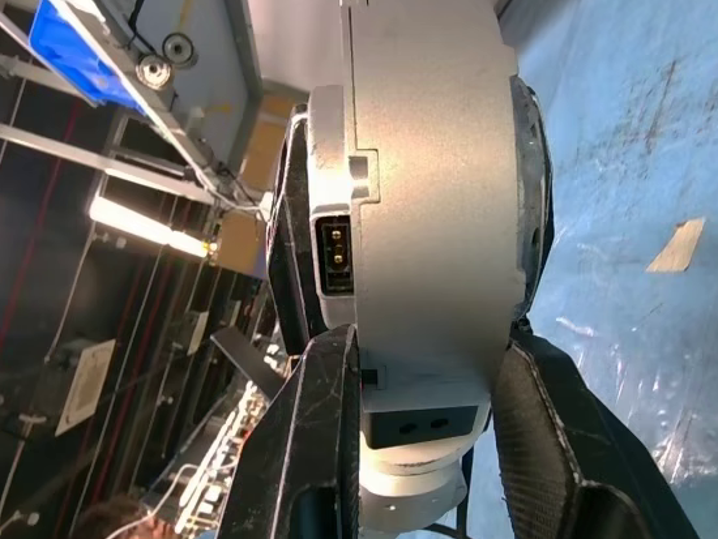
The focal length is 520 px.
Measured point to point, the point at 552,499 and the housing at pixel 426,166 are 0.05 metres apart.
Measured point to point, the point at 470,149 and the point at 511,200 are 0.01 metres apart.
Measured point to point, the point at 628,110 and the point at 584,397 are 0.31 metres apart.
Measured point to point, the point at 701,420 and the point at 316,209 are 0.18 metres apart.
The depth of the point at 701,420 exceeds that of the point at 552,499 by 0.12 metres.
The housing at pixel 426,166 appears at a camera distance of 0.08 metres.
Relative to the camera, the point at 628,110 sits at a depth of 0.32 metres.
